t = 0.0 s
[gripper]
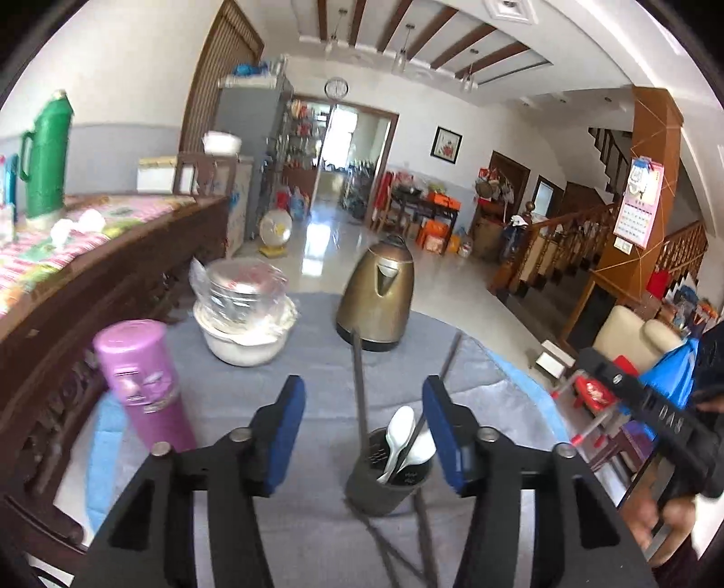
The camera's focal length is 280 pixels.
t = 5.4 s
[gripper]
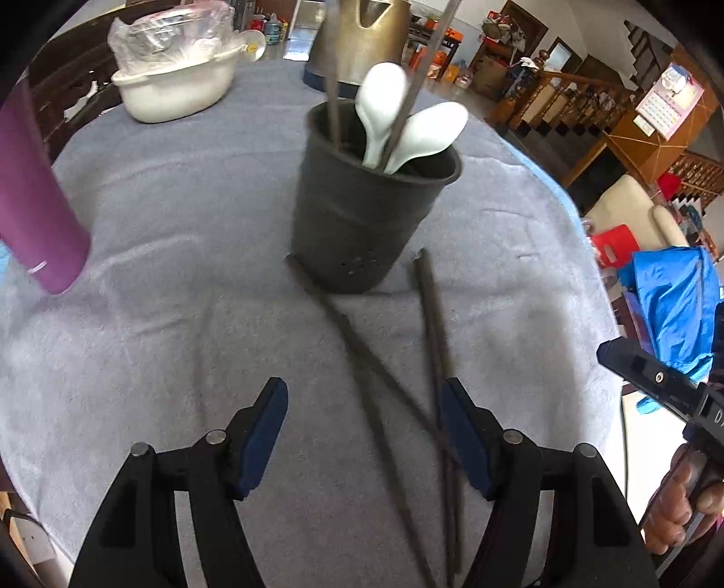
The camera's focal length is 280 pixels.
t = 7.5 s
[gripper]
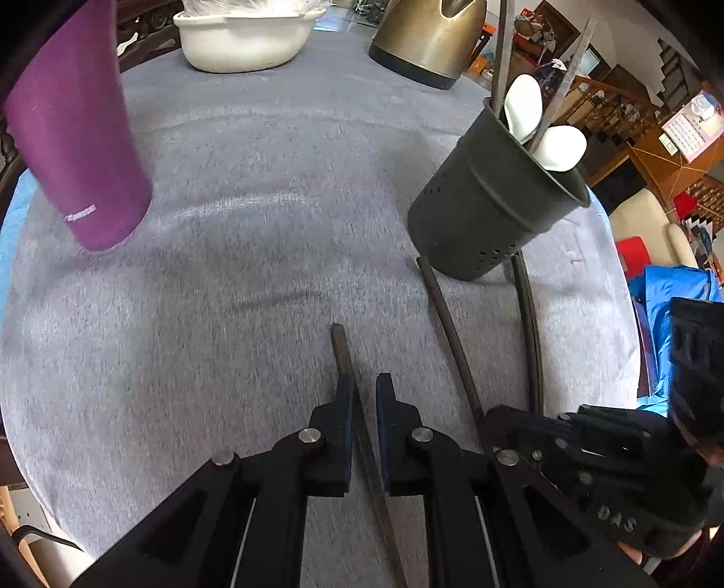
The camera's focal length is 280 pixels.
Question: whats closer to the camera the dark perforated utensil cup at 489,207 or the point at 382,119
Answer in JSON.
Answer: {"value": "dark perforated utensil cup at 489,207"}

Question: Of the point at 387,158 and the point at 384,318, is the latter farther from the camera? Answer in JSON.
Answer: {"value": false}

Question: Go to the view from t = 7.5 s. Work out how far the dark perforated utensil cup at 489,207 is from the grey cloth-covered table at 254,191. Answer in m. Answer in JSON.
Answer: {"value_m": 0.146}

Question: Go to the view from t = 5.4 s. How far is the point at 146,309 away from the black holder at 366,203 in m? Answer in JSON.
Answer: {"value_m": 0.141}

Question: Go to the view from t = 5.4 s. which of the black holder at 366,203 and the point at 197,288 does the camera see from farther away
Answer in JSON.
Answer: {"value": "point at 197,288"}

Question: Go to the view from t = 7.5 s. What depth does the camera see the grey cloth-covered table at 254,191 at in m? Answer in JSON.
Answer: {"value_m": 0.162}

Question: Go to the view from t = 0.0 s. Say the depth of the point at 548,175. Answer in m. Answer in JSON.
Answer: {"value_m": 4.226}

